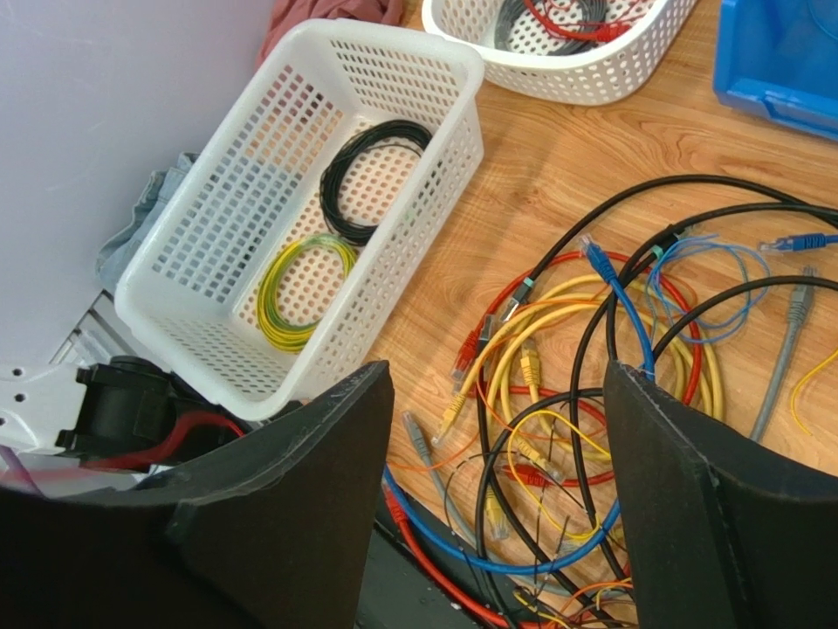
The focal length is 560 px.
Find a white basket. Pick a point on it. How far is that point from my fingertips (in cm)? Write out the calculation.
Where the fingertips would meet: pixel (495, 377), depth ≈ 14.9 cm
White basket: pixel (351, 75), depth ≈ 59.0 cm
Ahead = object depth - fingertip depth = 59.0 - 14.9 = 44.1 cm
Right of the fingertips ≈ -15.3 cm
Down from the fingertips ≈ -26.7 cm
Straight-line distance = √(ahead² + right² + down²) = √(44.1² + (-15.3)² + (-26.7)²) = 53.8 cm
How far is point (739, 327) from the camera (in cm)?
40.3
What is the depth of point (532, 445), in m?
0.425
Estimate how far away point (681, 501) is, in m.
0.082
